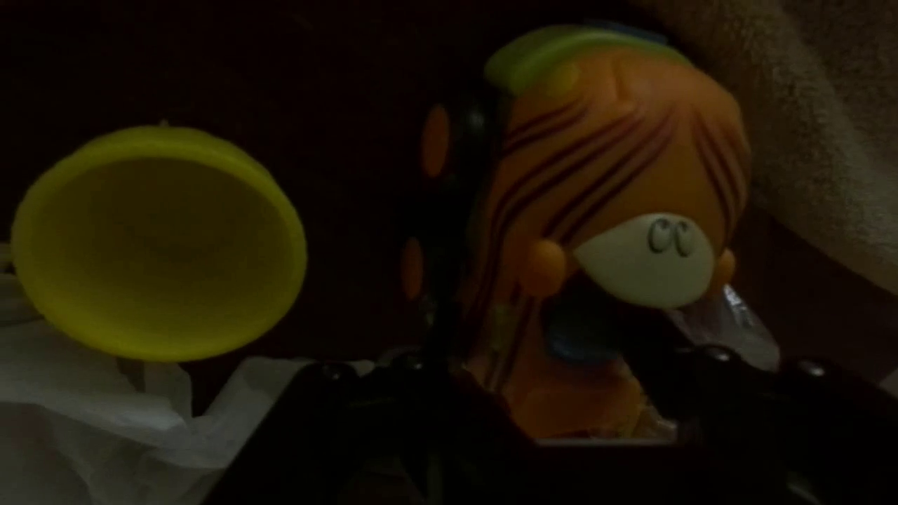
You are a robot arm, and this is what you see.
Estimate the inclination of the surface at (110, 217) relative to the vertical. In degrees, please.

roughly 31°

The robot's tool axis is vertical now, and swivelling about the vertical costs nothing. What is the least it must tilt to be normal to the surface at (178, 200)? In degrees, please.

roughly 12°

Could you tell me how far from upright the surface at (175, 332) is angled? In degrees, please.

roughly 44°

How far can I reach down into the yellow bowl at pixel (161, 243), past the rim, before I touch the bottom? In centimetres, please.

roughly 2.5 cm

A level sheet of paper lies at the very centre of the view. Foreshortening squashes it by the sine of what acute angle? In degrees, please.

roughly 52°

